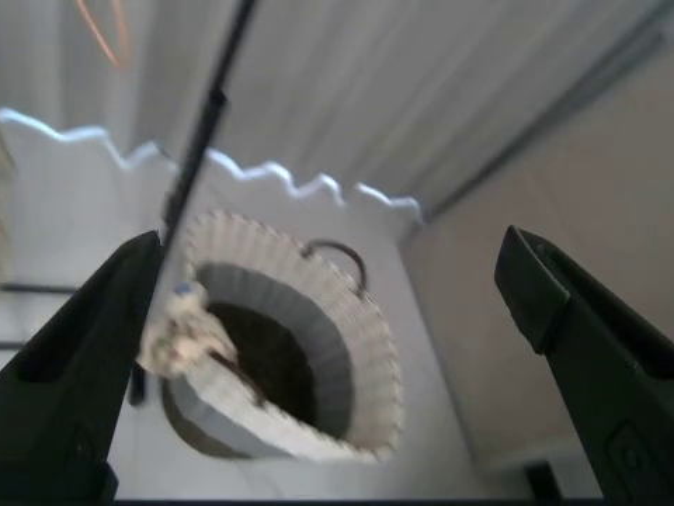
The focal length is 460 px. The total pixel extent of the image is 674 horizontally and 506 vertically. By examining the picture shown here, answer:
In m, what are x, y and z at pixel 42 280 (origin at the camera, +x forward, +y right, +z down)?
(1.039, -0.716, 0.067)

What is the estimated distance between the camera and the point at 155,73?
1.126 meters

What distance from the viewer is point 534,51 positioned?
127.8 cm

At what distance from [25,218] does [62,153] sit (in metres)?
0.233

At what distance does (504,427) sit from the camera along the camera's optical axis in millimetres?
1349

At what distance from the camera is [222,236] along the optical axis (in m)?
0.908

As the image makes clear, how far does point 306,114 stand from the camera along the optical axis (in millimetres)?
1357

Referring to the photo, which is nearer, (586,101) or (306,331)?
(306,331)

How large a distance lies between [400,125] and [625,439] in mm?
1390

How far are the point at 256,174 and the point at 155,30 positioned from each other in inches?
22.66

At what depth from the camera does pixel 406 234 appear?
176.2 cm

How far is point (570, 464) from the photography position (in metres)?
1.365

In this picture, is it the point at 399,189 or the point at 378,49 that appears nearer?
the point at 378,49

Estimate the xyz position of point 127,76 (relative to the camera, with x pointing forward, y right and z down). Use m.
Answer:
(1.116, -0.539, -0.453)

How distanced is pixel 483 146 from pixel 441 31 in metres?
0.507

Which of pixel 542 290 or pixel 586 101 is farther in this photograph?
pixel 586 101

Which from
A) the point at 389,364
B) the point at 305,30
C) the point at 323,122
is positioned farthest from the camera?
the point at 323,122

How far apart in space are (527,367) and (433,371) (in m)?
0.305

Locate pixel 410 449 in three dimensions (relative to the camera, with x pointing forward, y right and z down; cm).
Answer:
(133.5, 20.7, 56.2)

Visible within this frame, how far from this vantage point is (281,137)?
142.3 centimetres

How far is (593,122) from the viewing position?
4.160ft

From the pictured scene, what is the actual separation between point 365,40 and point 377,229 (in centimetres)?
69.9

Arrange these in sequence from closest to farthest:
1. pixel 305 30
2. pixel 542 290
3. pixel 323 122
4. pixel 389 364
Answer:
1. pixel 542 290
2. pixel 389 364
3. pixel 305 30
4. pixel 323 122
